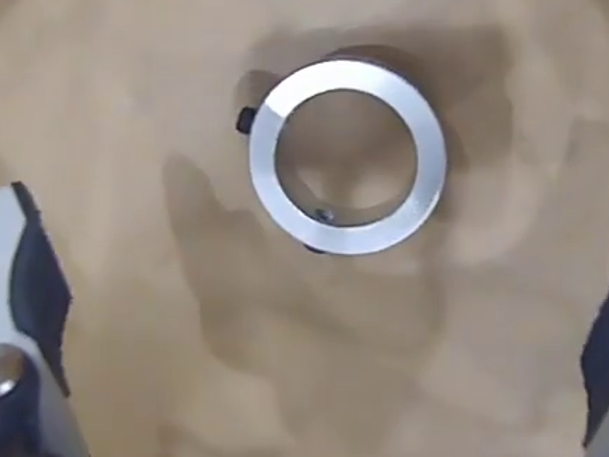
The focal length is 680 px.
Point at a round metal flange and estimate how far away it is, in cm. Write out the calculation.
Location: (341, 75)
Opposite edges: (302, 68), (391, 246)
Size in the image = √((391 − 302)² + (246 − 68)²) = 199 px
Physical size ≈ 4.8 cm
Distance = focal length × physical size / size in the image = 680 × 4.8 / 199 = 16.4 cm
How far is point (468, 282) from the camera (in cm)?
18.0
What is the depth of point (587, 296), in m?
0.176
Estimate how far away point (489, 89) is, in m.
0.167
